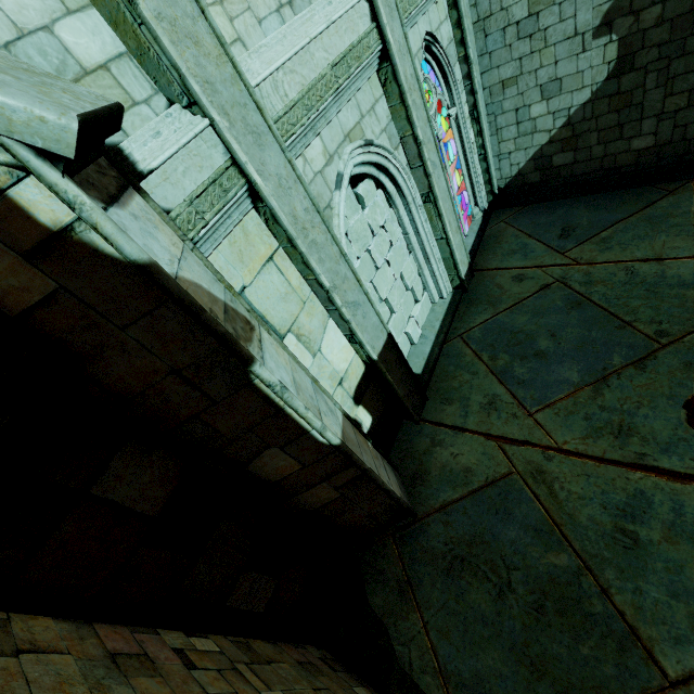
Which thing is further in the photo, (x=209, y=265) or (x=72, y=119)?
(x=209, y=265)

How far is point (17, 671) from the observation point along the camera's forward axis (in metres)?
1.82

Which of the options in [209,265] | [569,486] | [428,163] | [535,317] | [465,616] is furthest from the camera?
[535,317]

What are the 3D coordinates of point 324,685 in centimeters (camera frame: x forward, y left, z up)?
(365, 23, -357)

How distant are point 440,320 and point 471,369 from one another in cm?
145

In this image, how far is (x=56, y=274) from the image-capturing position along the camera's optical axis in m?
2.03

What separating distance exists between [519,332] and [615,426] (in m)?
2.27

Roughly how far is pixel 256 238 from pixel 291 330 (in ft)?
3.63

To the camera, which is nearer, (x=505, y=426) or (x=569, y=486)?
(x=569, y=486)

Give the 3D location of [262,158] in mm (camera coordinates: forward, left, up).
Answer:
(3295, 798, 1786)

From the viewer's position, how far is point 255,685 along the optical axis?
2.93 m

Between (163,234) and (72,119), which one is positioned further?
(163,234)

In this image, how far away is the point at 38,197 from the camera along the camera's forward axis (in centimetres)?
179

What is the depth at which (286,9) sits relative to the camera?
154 inches

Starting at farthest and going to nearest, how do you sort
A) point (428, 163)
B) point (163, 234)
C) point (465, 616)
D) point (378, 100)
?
1. point (428, 163)
2. point (378, 100)
3. point (465, 616)
4. point (163, 234)

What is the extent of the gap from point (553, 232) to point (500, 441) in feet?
17.2

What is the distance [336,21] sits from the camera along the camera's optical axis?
4129mm

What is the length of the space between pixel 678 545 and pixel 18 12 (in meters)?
7.60

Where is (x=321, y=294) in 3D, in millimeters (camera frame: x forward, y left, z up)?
(4363, 320, 661)

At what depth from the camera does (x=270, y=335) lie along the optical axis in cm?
355

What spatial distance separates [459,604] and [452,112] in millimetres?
9081

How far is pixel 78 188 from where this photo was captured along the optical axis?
180cm

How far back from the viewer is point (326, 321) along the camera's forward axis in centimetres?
466
